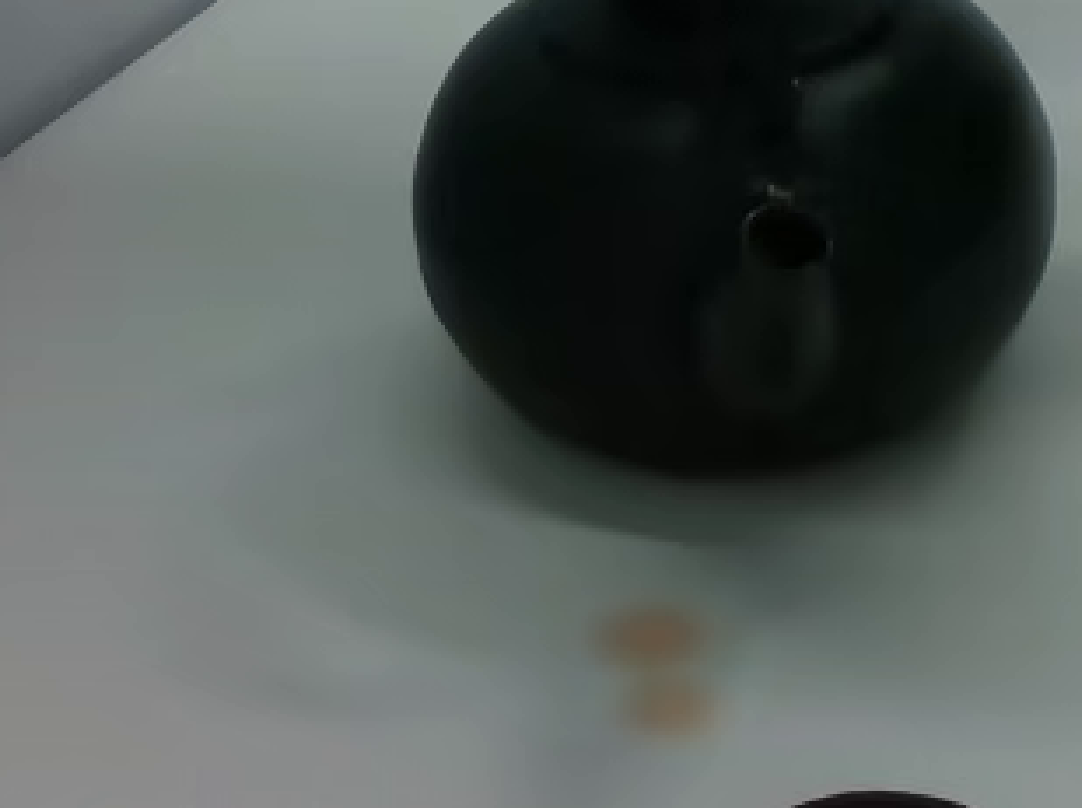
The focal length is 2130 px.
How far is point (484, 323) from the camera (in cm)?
42.4
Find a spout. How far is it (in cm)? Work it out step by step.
Location: (772, 320)
Edges: (705, 309), (835, 309)
Size in pixels = 835 − 705 = 130 px
Actual size ≈ 2.3 cm
Depth = focal length × actual size / size in pixels = 2130 × 2.3 / 130 = 37.7 cm
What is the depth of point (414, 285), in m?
0.525
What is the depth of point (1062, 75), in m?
0.589
